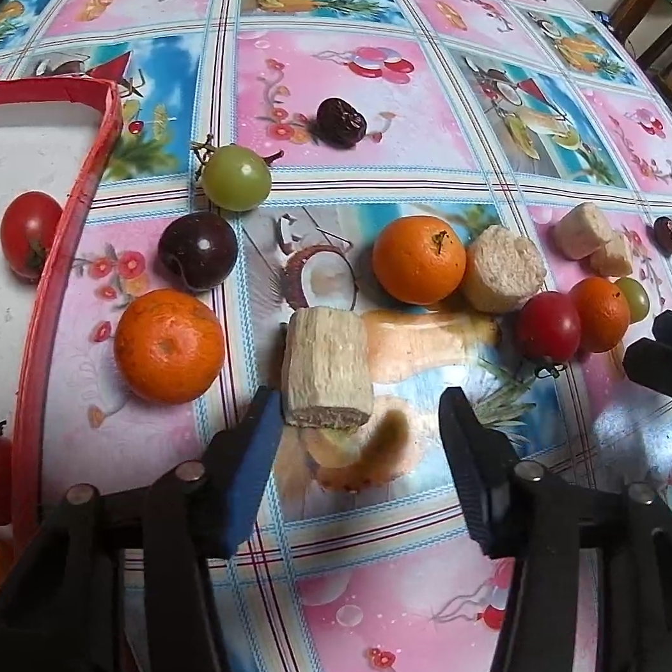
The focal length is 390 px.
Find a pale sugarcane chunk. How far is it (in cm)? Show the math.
Pixel: (327, 366)
Edge pixels: (282, 369), (369, 369)
Apparent span = 369 - 282 = 87 px
Real span ≈ 2.7 cm
Depth = focal length · real span / apparent span = 390 · 2.7 / 87 = 12.1 cm
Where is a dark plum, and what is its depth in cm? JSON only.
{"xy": [197, 251], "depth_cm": 12.3}
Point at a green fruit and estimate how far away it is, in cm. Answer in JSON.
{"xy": [236, 178], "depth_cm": 13.7}
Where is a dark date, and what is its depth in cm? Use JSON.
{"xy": [341, 122], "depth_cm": 17.1}
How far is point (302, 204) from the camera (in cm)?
16.3
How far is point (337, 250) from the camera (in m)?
0.159
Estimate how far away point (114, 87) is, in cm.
12.9
